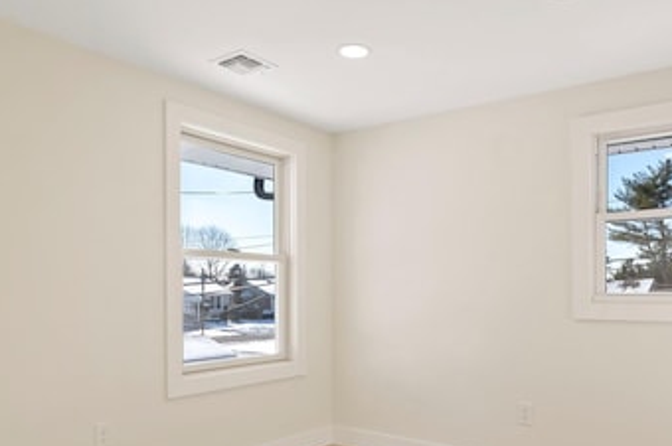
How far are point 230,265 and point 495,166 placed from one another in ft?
6.14

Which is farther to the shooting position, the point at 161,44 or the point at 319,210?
the point at 319,210

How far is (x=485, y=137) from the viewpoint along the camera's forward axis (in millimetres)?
3576

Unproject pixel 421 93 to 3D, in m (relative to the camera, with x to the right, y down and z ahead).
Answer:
(0.55, -0.78, 3.46)

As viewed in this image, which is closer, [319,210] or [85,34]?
[85,34]

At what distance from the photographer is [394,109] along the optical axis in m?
3.77

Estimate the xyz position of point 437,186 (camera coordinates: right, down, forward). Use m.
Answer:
(0.72, -0.24, 3.77)

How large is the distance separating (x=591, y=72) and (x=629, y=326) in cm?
144

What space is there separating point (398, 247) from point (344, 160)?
853mm

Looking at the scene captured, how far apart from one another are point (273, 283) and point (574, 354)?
2.14 metres

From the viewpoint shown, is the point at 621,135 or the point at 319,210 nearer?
the point at 621,135

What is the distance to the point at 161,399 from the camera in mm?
3130

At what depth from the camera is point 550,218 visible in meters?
3.22

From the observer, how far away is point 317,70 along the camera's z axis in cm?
314

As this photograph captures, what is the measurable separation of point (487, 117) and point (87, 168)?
7.75 feet

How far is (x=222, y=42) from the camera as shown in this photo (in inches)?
112

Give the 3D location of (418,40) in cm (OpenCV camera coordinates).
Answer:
(41, -87, 275)

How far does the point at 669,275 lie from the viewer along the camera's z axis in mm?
2854

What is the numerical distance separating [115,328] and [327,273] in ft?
5.59

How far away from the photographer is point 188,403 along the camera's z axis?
128 inches

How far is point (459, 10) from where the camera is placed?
246cm
